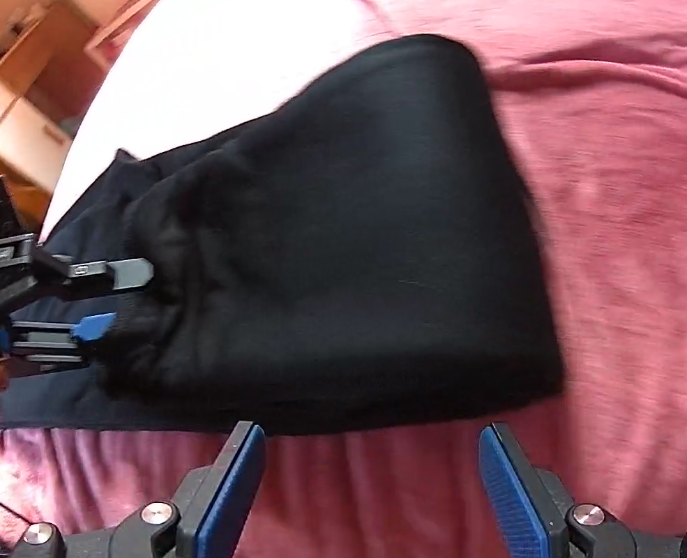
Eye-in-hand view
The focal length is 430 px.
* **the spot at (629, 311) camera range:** 15 cm
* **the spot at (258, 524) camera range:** 19 cm
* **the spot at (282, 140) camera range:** 22 cm
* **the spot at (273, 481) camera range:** 19 cm
